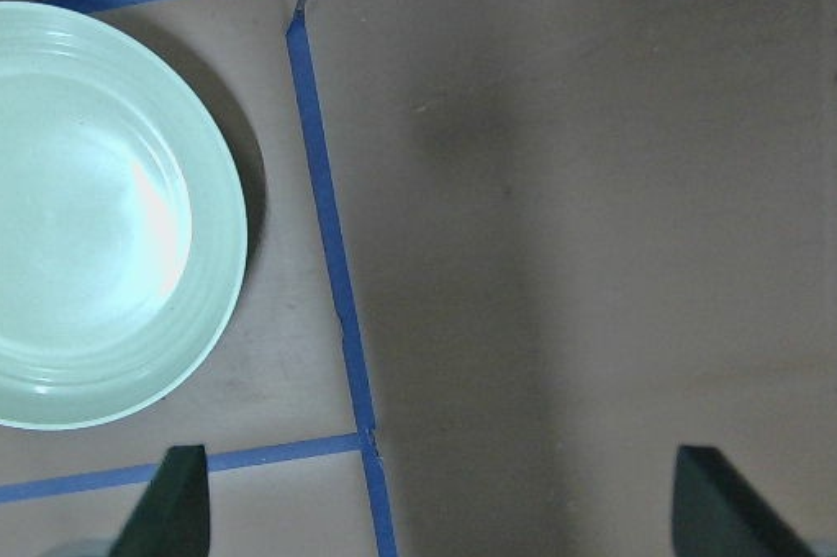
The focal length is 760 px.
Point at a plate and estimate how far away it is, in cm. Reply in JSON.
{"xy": [41, 233], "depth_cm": 36.5}
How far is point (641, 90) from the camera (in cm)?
35.2
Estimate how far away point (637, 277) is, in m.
0.371
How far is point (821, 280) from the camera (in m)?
0.371
